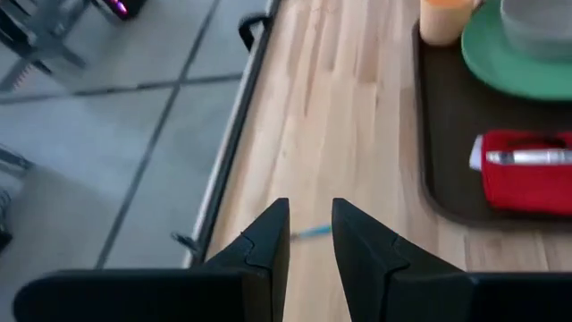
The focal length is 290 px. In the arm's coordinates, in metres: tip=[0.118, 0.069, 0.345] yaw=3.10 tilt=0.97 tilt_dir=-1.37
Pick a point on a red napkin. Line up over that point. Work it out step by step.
Red napkin: pixel (525, 188)
Going straight down, the gripper lands at: (386, 312)
Error right in the picture ≈ 0.211 m
Error up in the picture ≈ 0.140 m
Picture right, in the arm's axes = (cos(yaw), sin(yaw)) = (cos(3.10), sin(3.10)) = (-0.999, 0.042)
Picture up, in the arm's axes = (-sin(yaw), cos(yaw)) = (-0.042, -0.999)
Move = error right * picture right + error up * picture up = 0.211 * (-0.999, 0.042) + 0.140 * (-0.042, -0.999) = (-0.217, -0.131) m
New position = tip + move = (0.118, 0.069) + (-0.217, -0.131) = (-0.099, -0.062) m
Length of the move = sqrt((-0.217)^2 + (-0.131)^2) = 0.253 m
Already lined up (within 0.02 m)? 0.253 >= 0.02, so no
